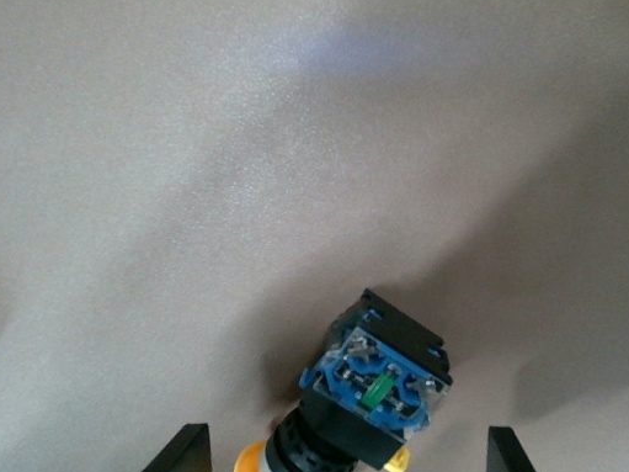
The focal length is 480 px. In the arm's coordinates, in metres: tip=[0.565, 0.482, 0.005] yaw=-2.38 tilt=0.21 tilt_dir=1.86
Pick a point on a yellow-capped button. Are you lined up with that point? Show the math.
Yellow-capped button: at (358, 424)
Going straight down, the gripper lands at: (353, 437)
Error right in the image ≈ 0.006 m
Error up in the image ≈ 0.022 m
Image right, in the arm's axes = (cos(yaw), sin(yaw)) = (cos(-2.38), sin(-2.38)) = (-0.724, -0.690)
Image up, in the arm's axes = (-sin(yaw), cos(yaw)) = (0.690, -0.724)
Move = error right × image right + error up × image up = 0.006 × (-0.724, -0.690) + 0.022 × (0.690, -0.724) = (0.011, -0.020) m
Target = tip + move = (0.565, 0.482) + (0.011, -0.020) = (0.576, 0.462) m
Distance to move = √(0.011² + (-0.020)²) = 0.023 m
Lined up (within 0.02 m)? 0.023 ≥ 0.02, so no
